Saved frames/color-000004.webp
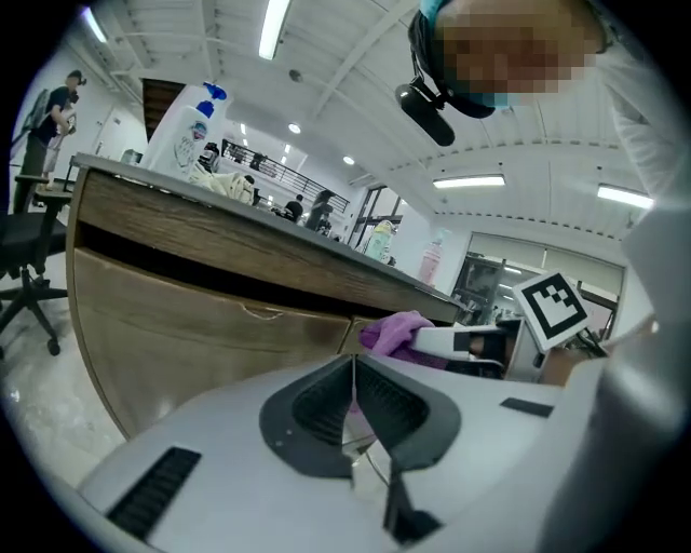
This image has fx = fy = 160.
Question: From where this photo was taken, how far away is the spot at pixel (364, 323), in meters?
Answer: Roughly 0.25 meters from the viewpoint.

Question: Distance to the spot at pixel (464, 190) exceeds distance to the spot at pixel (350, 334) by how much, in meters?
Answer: Estimated 2.37 meters.

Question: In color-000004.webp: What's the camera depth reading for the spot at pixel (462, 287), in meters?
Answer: 3.42 meters from the camera.

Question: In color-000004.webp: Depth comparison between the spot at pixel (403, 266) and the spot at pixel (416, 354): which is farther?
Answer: The spot at pixel (403, 266) sits farther back.

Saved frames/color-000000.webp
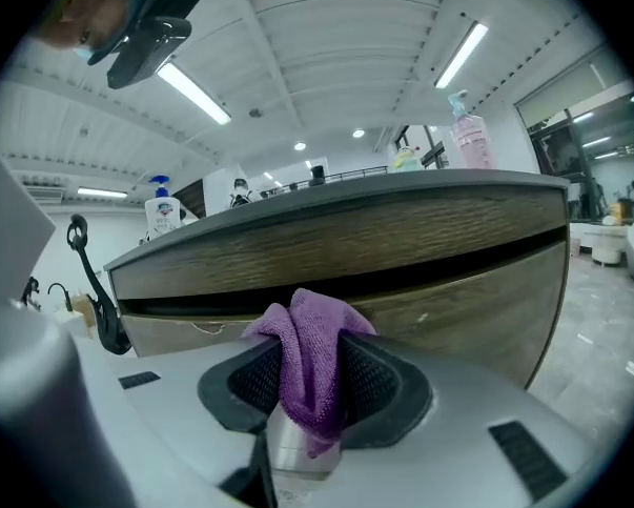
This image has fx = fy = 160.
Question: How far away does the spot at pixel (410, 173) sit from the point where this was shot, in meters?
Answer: Its depth is about 0.09 meters.

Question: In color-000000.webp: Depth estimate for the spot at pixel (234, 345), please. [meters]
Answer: Close to 0.07 meters.

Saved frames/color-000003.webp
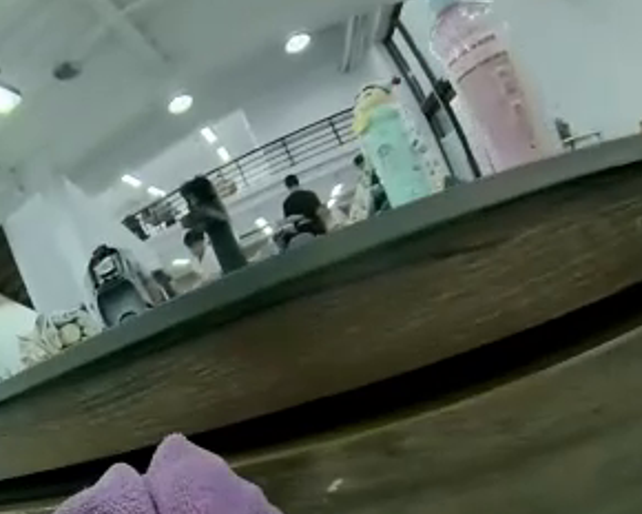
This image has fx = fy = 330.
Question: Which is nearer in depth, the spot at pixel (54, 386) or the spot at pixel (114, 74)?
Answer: It looks like the spot at pixel (54, 386) is nearer.

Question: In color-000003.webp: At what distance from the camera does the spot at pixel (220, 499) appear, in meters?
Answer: Depth: 0.08 meters.

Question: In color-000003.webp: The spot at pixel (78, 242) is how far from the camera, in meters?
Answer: It's 2.65 meters away.

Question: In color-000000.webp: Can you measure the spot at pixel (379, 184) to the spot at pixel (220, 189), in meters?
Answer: ~3.83 meters

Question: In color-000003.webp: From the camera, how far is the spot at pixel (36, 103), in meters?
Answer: Estimated at 2.11 meters.

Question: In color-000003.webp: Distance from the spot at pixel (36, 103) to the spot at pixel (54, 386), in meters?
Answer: Somewhere around 3.17 meters.

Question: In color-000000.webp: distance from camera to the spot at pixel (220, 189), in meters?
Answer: The camera is 2.99 meters from the spot at pixel (220, 189).

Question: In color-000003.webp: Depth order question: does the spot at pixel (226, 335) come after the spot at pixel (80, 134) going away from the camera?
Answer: no

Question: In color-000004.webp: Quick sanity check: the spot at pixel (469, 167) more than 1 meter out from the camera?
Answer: yes

